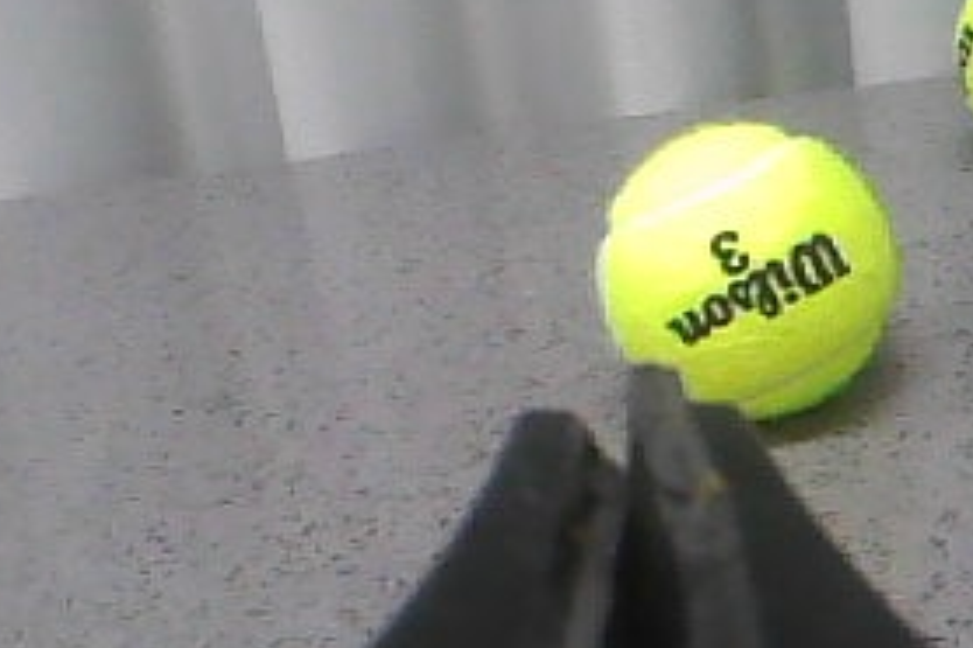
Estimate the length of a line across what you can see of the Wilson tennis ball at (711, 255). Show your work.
Actual span ≈ 6.5 cm
Edge pixels: (607, 226), (890, 307)
Span in the image = √((890 − 607)² + (307 − 226)²) = 294 px
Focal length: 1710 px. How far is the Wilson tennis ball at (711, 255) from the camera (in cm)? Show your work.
Distance = focal length × actual span / span in the image = 1710 × 6.5 / 294 = 37.8 cm
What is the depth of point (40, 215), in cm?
67.4
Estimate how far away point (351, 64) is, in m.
0.68
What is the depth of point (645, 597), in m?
0.11
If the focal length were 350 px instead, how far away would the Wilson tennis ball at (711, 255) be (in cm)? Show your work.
Distance = focal length × actual span / span in the image = 350 × 6.5 / 294 = 7.7 cm
